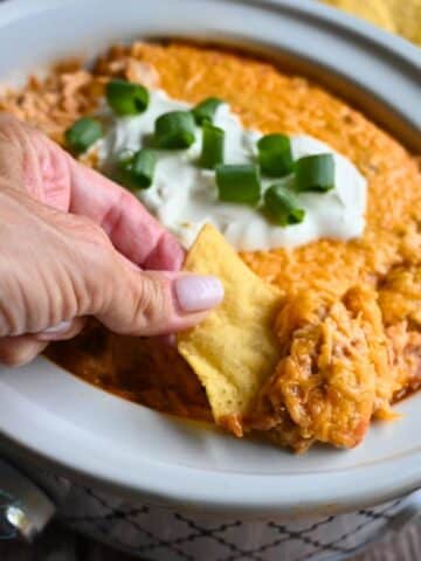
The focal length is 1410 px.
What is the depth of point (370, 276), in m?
0.46
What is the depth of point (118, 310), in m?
0.40
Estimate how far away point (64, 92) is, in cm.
51.5
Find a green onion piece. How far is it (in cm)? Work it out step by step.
Pixel: (239, 184)
Opposite edges: (216, 173), (260, 193)
Apparent size = √((260 - 216)² + (193 - 173)²) = 48 px
Real size ≈ 1.6 cm
Distance from the camera = focal length × real size / apparent size = 1410 × 1.6 / 48 = 47.0 cm
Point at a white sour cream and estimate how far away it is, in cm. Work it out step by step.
Pixel: (200, 191)
Opposite edges: (97, 144), (364, 223)
Apparent size = √((364 - 97)² + (223 - 144)²) = 278 px
Real size ≈ 9.2 cm
Distance from the camera = focal length × real size / apparent size = 1410 × 9.2 / 278 = 46.7 cm
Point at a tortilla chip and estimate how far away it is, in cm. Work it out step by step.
Pixel: (232, 331)
Opposite edges: (211, 226), (239, 434)
Apparent size = √((239 - 211)² + (434 - 226)²) = 210 px
Real size ≈ 6.2 cm
Distance from the camera = focal length × real size / apparent size = 1410 × 6.2 / 210 = 41.6 cm
